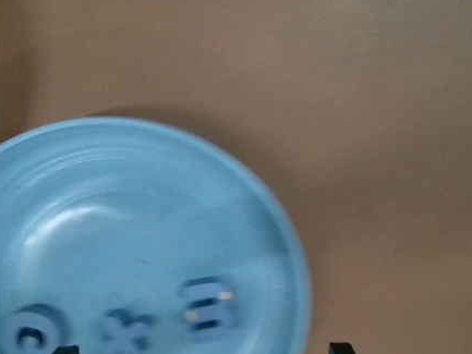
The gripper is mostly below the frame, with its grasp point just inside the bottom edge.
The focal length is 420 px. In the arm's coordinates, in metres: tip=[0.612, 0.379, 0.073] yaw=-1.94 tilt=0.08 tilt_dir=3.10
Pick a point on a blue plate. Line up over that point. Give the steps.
Blue plate: pixel (112, 236)
Where the gripper would land: (207, 283)
Gap right in the picture ≈ -0.051 m
Gap up in the picture ≈ 0.026 m
Picture right, in the arm's axes = (cos(yaw), sin(yaw)) = (cos(-1.94), sin(-1.94)) = (-0.361, -0.933)
Picture up, in the arm's axes = (-sin(yaw), cos(yaw)) = (0.933, -0.361)
Move = gap right × picture right + gap up × picture up = -0.051 × (-0.361, -0.933) + 0.026 × (0.933, -0.361) = (0.043, 0.038) m
Goal = tip + move = (0.612, 0.379) + (0.043, 0.038) = (0.655, 0.417) m
Distance to move = √(0.043² + 0.038²) = 0.057 m
Lined up before moving (within 0.02 m)? 0.057 ≥ 0.02, so no
